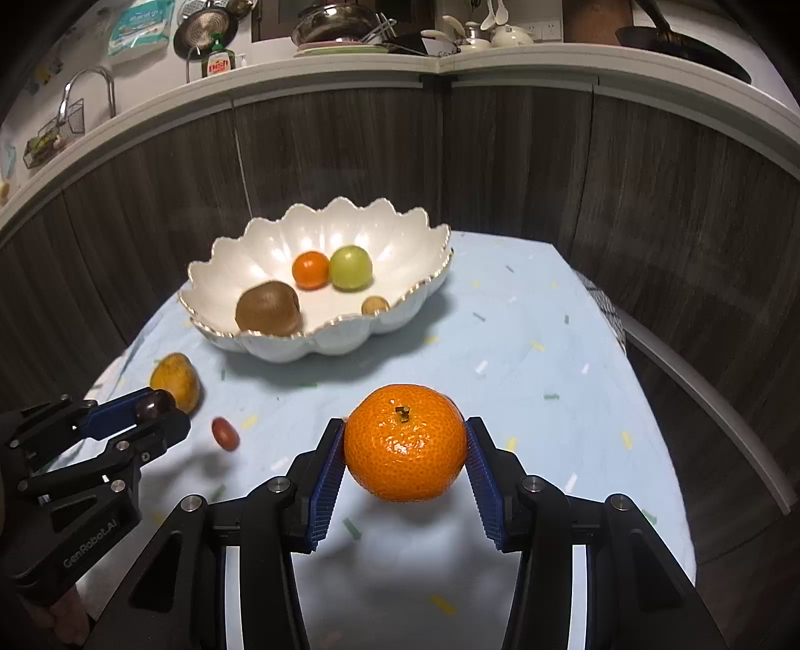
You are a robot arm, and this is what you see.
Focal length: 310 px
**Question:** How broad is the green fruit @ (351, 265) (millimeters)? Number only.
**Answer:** 46

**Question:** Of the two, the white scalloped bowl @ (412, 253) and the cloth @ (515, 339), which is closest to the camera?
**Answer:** cloth

